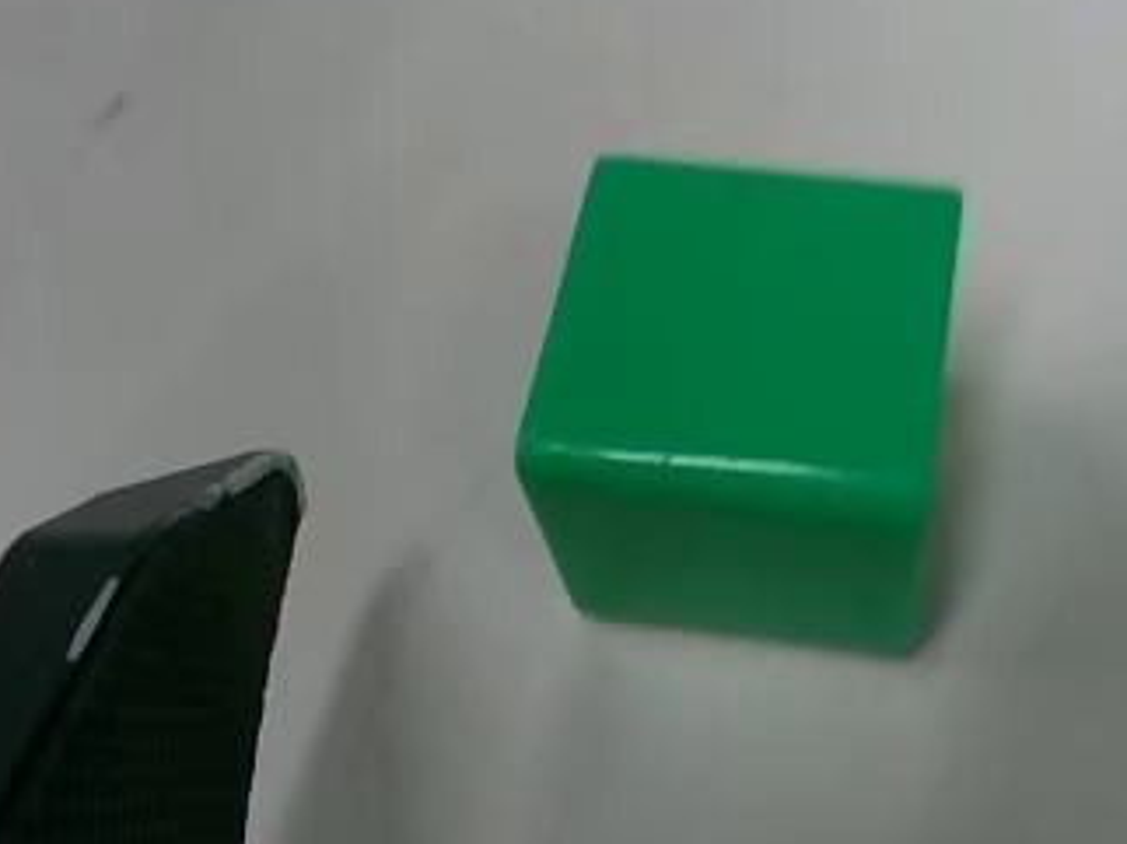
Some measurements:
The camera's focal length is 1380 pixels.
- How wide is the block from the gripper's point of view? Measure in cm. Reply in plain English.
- For the block, the width is 3.0 centimeters.
